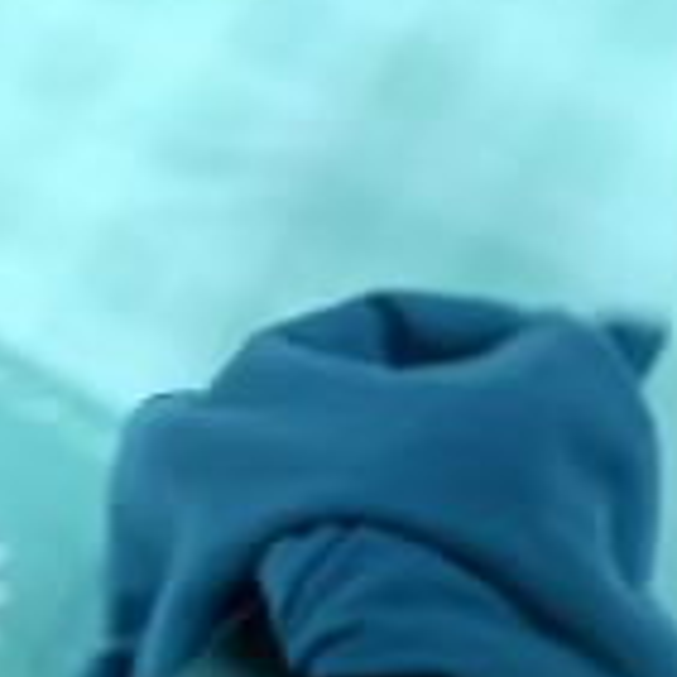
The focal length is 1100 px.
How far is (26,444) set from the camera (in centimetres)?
50.1

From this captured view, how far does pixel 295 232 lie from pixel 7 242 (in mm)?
145

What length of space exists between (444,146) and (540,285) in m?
0.08

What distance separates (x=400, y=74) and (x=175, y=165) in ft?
0.38

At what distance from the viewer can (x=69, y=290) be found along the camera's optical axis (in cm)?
52.2

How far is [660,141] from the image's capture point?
48.8cm

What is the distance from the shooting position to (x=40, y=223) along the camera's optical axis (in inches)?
21.10

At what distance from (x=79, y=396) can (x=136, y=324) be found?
4.3cm

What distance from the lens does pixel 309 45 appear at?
534 millimetres

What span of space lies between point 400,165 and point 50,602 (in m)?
0.25

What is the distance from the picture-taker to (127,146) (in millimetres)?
540

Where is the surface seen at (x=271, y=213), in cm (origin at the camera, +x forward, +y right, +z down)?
(51.5, -3.1, -5.8)

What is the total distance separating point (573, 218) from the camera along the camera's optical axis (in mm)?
484

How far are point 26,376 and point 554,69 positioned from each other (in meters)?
0.28

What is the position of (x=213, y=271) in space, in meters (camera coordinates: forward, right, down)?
(0.511, -0.058, -0.031)

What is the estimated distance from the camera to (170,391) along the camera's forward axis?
492 mm

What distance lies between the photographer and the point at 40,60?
0.56 meters

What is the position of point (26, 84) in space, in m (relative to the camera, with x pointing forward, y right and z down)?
(0.562, -0.158, -0.129)
